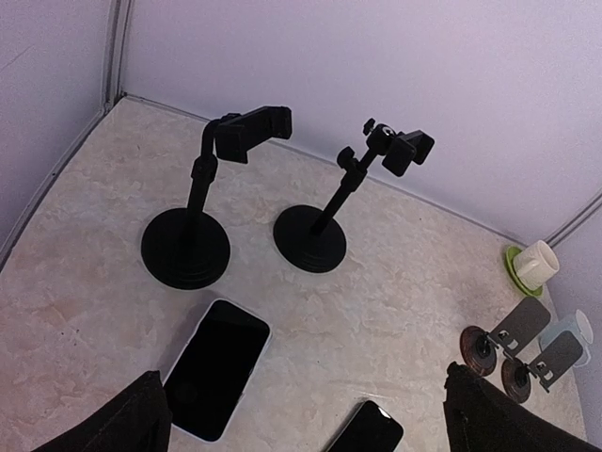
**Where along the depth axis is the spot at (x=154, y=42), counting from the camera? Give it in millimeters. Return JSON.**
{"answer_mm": 481}

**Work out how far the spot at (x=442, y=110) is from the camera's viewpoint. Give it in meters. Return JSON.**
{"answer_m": 0.563}

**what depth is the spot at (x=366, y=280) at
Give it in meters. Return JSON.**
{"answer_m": 0.490}

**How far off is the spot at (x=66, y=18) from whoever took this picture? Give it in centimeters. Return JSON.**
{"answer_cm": 29.6}

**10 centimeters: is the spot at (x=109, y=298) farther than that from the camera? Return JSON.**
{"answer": true}

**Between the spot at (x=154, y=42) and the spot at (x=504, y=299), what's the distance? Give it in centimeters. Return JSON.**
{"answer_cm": 85.2}

